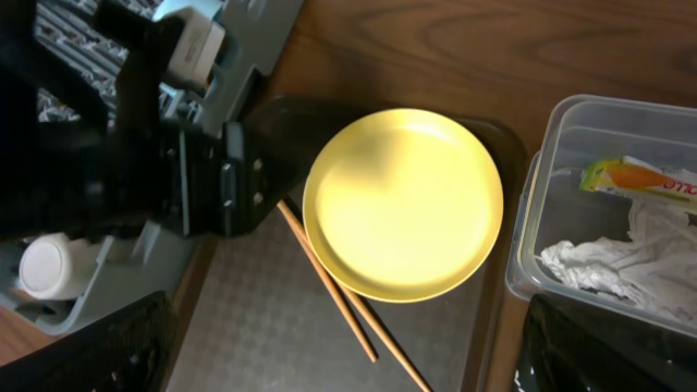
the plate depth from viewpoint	34.8 cm.
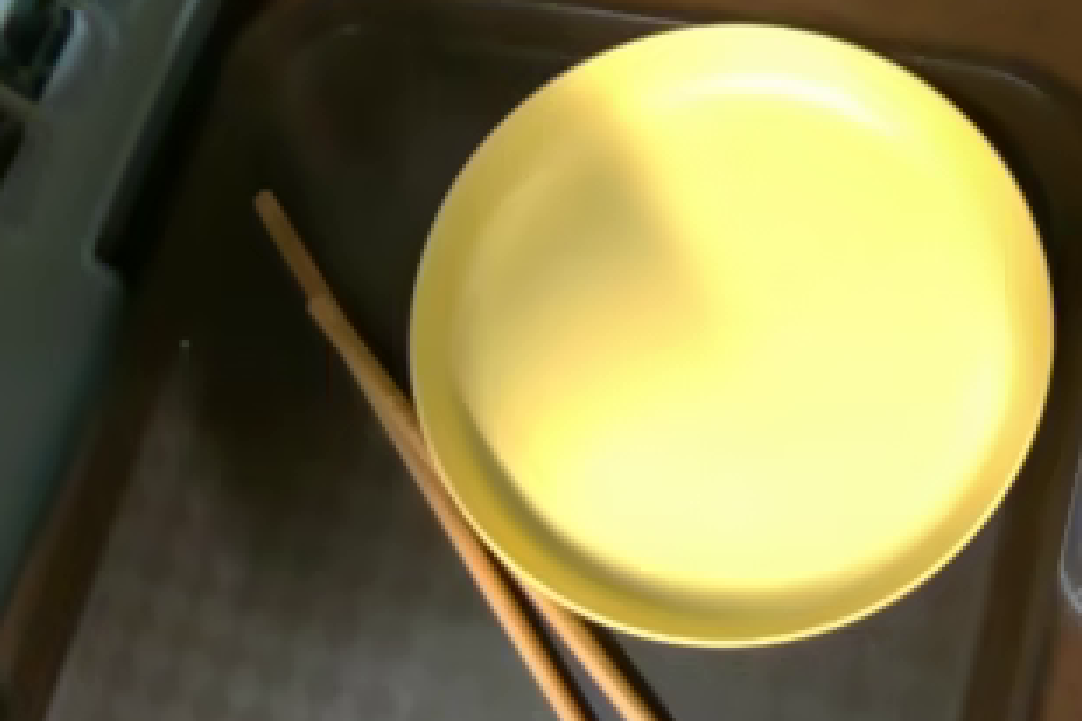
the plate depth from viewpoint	34.9 cm.
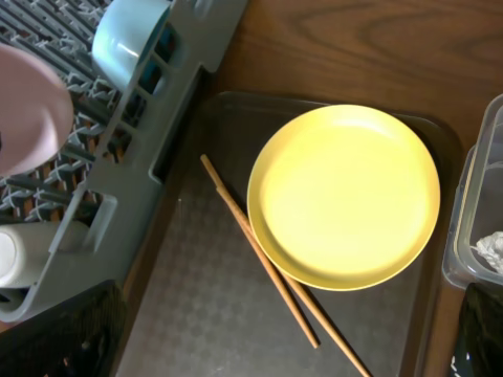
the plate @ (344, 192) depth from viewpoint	34.8 cm.
